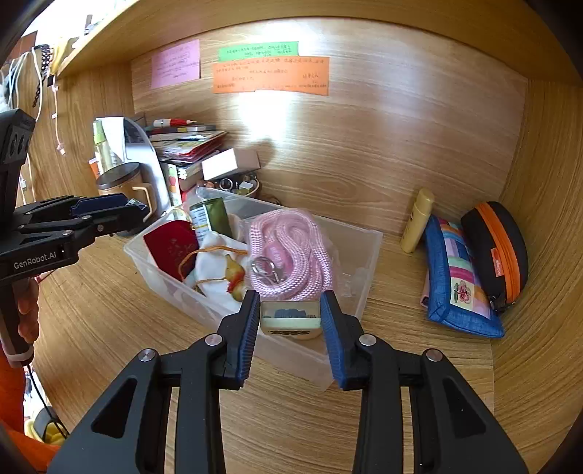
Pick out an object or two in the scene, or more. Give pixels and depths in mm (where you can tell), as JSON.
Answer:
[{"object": "red pouch", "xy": [171, 244], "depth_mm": 224}, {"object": "orange zip", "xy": [495, 251]}, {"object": "blue patchwork fabric pouch", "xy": [459, 284], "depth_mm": 197}, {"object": "white label", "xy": [200, 221], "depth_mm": 228}, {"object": "clear bag", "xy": [288, 251]}]

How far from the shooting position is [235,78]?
30.2 centimetres

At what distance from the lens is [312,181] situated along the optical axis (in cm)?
37.4

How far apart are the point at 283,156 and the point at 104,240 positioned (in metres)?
0.38

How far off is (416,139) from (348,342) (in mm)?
318

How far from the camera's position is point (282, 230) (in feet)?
0.70

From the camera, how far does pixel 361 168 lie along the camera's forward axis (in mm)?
331

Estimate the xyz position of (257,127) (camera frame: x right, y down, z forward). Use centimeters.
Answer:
(-5.3, -19.8, 35.0)

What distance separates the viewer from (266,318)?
106mm

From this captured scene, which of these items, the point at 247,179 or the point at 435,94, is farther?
the point at 247,179

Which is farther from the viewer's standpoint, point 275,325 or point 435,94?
point 435,94

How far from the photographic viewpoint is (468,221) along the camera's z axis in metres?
0.25

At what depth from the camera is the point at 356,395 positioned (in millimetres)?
171

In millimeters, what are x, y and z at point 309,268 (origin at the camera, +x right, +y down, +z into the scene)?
(16, 20, 172)

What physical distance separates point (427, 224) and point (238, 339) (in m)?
0.33

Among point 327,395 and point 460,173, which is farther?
point 460,173

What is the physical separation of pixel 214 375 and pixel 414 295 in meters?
0.28

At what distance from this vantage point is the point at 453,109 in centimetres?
21.3
